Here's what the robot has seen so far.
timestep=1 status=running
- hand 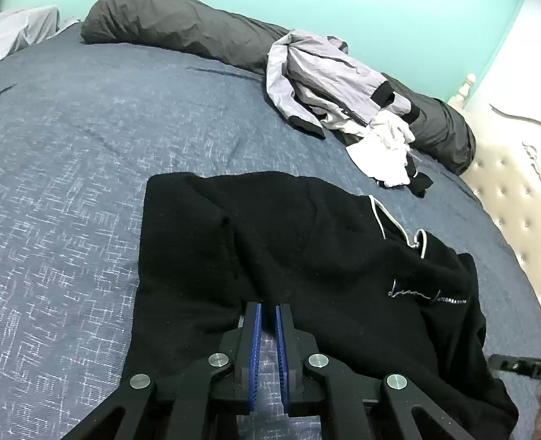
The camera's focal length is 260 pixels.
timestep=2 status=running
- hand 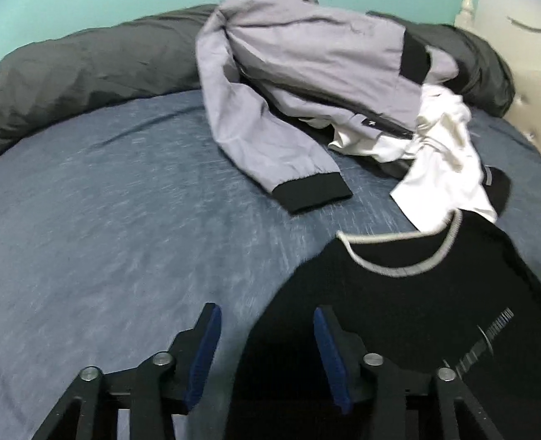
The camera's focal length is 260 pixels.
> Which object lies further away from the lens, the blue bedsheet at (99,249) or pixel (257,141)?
pixel (257,141)
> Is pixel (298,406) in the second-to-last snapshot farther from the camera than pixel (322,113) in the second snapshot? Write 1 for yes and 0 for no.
0
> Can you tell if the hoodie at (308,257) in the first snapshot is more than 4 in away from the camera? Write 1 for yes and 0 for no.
1
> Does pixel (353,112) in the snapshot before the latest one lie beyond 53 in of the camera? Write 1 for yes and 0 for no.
0
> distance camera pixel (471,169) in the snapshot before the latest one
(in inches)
35.4
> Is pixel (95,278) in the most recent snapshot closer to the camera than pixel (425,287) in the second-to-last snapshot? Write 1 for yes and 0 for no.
1
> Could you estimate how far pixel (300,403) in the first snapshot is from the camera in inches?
2.3
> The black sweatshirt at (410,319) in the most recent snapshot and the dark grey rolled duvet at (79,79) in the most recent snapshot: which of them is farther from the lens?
dark grey rolled duvet
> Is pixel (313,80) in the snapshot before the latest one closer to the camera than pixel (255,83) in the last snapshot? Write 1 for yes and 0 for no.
0
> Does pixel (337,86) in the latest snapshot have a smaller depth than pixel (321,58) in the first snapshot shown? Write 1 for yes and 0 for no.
1
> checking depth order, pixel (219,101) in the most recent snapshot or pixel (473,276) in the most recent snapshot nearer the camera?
pixel (473,276) in the most recent snapshot
